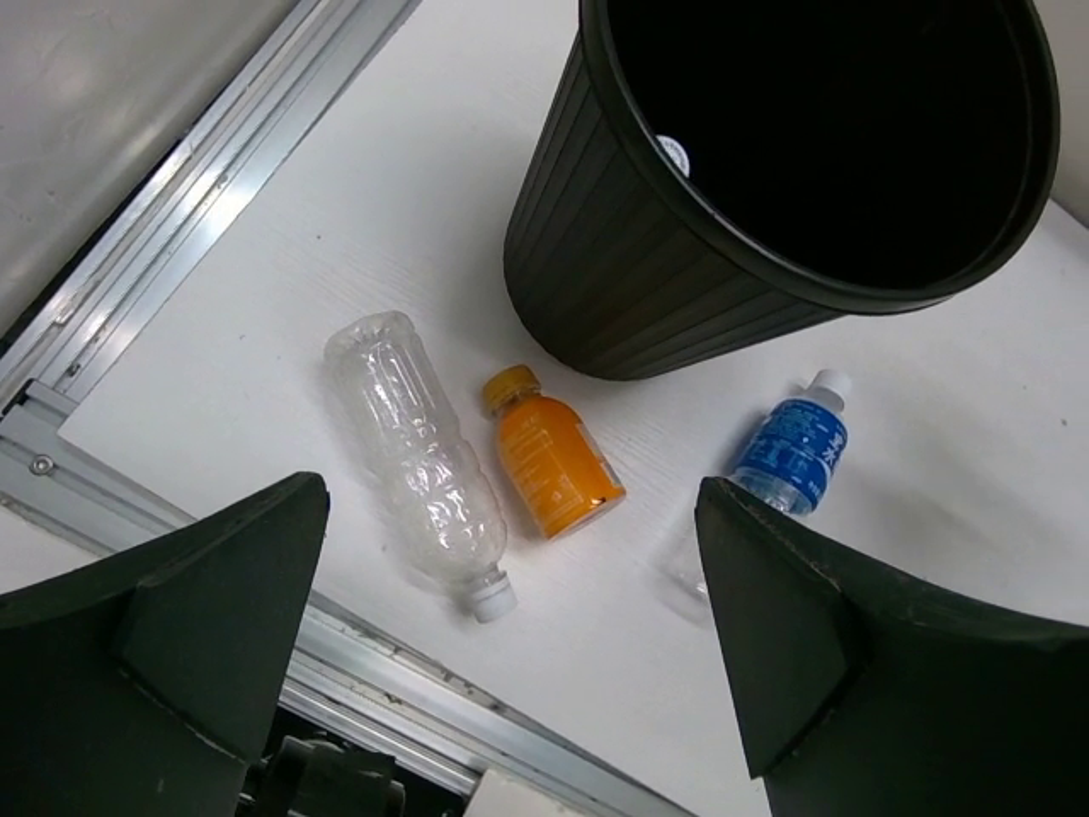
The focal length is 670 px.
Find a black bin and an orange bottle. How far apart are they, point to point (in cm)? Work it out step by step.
Black bin: pixel (868, 143), depth ≈ 39.2 cm
Orange bottle: pixel (553, 460), depth ≈ 43.4 cm
Offset across the image ≈ 26.6 cm
Depth offset = 43.4 − 39.2 = 4.2 cm
Straight-line distance = √(offset across the image² + depth offset²) = √(26.6² + 4.2²) = 26.9 cm
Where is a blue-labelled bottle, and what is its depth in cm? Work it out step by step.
Pixel: (788, 460)
Opposite edges: (769, 416), (838, 459)
Span in pixels = √((838 − 769)² + (459 − 416)²) = 81 px
True span ≈ 5.9 cm
Distance = focal length × true span ÷ span in pixels = 670 × 5.9 ÷ 81 = 48.8 cm
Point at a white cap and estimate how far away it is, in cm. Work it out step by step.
Pixel: (494, 599)
Opposite edges: (473, 608), (512, 588)
Span in pixels = √((512 − 473)² + (608 − 588)²) = 44 px
True span ≈ 2.8 cm
Distance = focal length × true span ÷ span in pixels = 670 × 2.8 ÷ 44 = 42.6 cm
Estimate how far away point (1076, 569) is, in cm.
61.4
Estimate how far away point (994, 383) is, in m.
0.627
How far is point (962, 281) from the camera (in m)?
0.282
